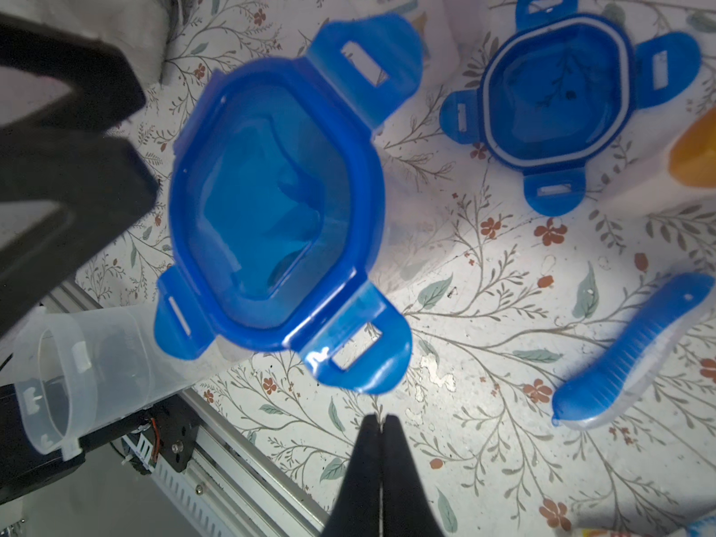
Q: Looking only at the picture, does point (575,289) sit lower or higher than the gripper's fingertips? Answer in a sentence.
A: Point (575,289) is higher in the picture.
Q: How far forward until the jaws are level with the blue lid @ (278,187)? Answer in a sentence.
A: Along the gripper's pointing direction, the blue lid @ (278,187) lies ahead of the fingertips by 29 mm.
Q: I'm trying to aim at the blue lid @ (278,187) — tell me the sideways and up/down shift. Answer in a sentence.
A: Along its own axes, the gripper should go toward the blue lid @ (278,187) by 32 mm left and 66 mm up.
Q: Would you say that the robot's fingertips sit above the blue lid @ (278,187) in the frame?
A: No.
